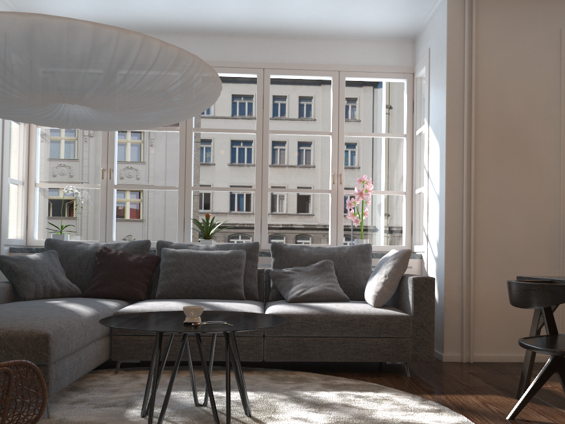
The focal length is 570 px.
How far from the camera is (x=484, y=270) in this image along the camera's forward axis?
4.25m

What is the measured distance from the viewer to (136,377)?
11.5ft

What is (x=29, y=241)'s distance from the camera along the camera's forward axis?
511 centimetres

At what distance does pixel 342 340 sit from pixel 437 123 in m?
1.98

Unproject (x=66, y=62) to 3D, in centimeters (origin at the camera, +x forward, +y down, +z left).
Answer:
(230, -58, 84)

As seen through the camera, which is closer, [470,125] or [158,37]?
[470,125]

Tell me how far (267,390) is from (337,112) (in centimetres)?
290

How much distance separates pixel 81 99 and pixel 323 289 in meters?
2.20

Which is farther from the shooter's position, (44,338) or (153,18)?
(153,18)

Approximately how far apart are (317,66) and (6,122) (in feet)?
8.79

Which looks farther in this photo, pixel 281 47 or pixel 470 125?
pixel 281 47

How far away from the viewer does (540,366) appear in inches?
159

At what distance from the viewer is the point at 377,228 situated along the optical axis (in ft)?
187

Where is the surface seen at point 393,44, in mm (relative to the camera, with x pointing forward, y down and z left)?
(5347, -1536, -1022)

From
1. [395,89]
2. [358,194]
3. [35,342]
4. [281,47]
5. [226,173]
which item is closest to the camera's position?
[35,342]

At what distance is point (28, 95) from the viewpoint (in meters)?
2.55

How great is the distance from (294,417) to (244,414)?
24 centimetres

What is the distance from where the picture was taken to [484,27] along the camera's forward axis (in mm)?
4396

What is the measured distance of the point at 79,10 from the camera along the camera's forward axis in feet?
16.1

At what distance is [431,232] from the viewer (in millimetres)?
4622

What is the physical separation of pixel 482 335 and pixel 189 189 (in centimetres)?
277

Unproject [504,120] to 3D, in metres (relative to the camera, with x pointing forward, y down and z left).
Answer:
(4.34, -0.69, -1.69)

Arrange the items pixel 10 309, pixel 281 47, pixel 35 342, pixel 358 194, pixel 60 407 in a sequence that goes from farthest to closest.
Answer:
1. pixel 281 47
2. pixel 358 194
3. pixel 10 309
4. pixel 60 407
5. pixel 35 342
